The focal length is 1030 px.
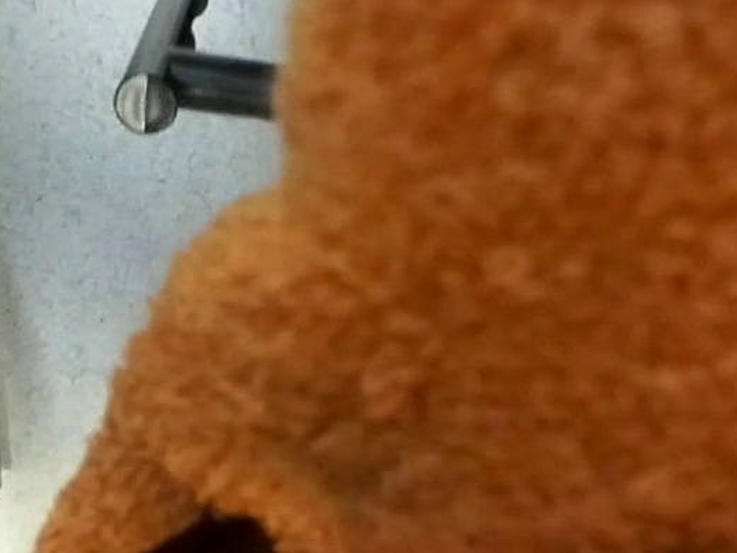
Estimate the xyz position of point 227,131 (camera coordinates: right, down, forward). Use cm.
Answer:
(-9.9, -10.1, 72.7)

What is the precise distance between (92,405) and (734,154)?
79.3 centimetres

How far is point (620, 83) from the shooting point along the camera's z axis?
0.092 metres

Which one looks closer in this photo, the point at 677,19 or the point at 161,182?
the point at 677,19

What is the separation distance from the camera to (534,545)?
103 mm

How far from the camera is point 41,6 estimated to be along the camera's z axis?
0.683 metres

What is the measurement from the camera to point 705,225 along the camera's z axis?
95mm

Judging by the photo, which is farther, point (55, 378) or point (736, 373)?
point (55, 378)

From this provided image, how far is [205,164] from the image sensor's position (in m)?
0.739

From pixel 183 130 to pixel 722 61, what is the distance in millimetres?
659

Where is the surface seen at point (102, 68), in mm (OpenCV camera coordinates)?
(-182, -141, 704)

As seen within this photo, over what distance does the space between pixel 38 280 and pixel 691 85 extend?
74.2cm

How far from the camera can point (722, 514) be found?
9.9 centimetres

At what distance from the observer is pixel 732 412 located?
0.099m

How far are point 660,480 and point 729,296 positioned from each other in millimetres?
19

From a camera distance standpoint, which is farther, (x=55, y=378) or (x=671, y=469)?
(x=55, y=378)

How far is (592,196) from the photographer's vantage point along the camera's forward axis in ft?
0.314
